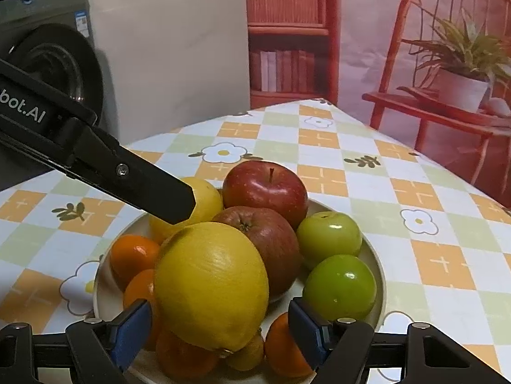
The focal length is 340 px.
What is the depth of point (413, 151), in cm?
42.3
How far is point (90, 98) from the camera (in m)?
1.10
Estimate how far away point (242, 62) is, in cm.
102.7
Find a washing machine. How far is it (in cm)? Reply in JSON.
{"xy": [31, 25], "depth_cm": 77.7}
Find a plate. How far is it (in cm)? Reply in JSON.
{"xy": [224, 382], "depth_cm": 17.6}
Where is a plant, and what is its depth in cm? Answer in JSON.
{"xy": [463, 50], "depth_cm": 55.6}
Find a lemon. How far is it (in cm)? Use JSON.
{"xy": [211, 283], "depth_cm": 12.9}
